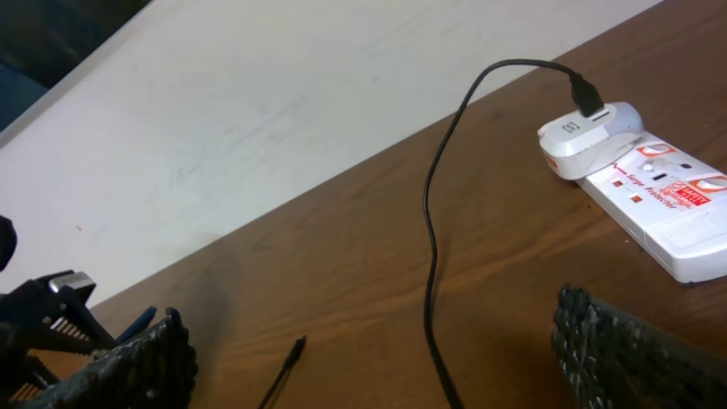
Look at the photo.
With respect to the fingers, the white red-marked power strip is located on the right.
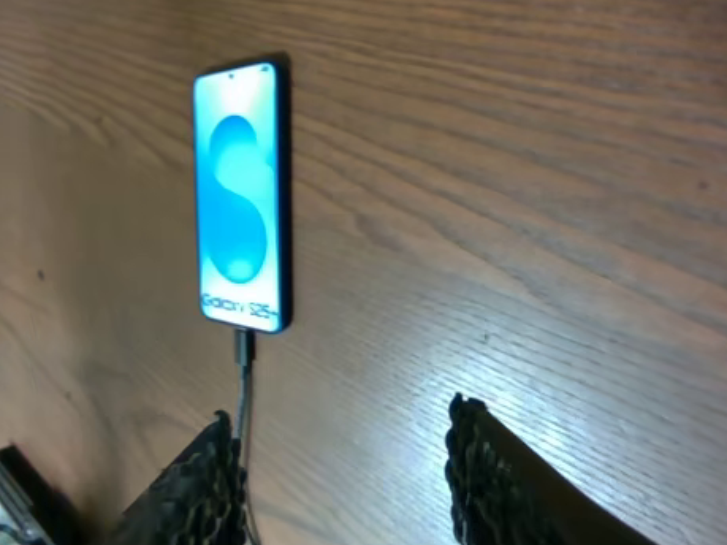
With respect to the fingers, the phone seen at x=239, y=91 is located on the left.
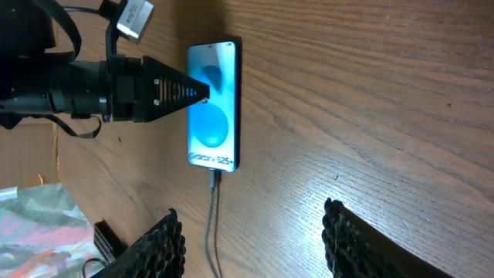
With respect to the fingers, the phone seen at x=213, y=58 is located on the left.
